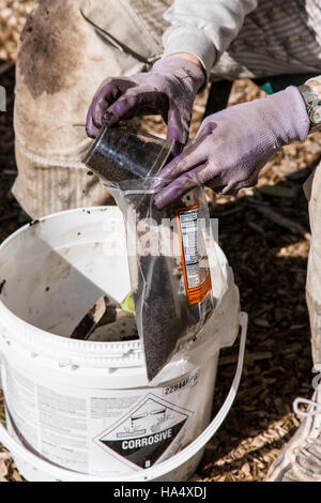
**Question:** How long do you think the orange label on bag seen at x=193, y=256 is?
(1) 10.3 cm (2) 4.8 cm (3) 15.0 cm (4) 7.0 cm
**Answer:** 1

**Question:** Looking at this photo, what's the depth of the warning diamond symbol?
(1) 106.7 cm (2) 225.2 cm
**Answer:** 1

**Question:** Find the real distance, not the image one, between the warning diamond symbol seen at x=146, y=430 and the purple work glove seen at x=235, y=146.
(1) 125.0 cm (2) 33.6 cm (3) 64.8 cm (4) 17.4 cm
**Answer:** 2

